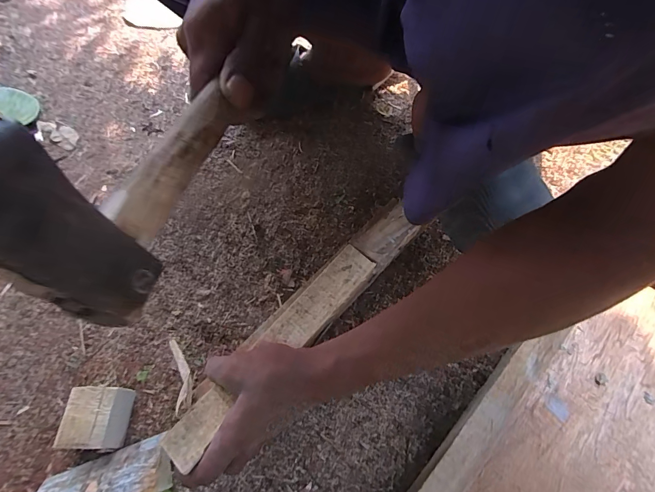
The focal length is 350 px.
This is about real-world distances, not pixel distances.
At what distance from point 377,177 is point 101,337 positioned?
1.422 ft

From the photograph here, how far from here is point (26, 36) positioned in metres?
0.737

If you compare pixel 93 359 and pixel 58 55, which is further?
pixel 58 55

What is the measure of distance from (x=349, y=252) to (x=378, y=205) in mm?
160

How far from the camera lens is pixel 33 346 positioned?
0.437 meters

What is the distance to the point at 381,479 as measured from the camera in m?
0.359

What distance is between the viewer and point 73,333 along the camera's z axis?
0.440 meters

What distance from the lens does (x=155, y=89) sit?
65.4cm

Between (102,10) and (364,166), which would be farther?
(102,10)

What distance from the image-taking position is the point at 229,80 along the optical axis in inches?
8.03

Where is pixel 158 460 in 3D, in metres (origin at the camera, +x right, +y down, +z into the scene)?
(-0.169, 0.214, 0.351)

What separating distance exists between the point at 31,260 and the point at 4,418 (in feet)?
1.447

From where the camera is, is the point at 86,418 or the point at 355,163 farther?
the point at 355,163

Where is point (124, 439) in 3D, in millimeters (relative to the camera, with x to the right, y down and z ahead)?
(-222, 211, 385)

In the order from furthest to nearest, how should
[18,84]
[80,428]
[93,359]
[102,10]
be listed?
[102,10], [18,84], [93,359], [80,428]

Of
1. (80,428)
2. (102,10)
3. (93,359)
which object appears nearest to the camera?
(80,428)

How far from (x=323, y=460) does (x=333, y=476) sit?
0.017 m

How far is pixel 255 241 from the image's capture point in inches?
19.43

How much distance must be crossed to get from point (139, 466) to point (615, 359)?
52.1 centimetres

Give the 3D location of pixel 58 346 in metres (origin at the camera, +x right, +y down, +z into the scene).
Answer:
(-0.333, 0.124, 0.435)

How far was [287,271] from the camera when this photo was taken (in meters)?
0.472

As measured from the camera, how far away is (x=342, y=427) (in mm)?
383

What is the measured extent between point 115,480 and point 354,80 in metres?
0.635
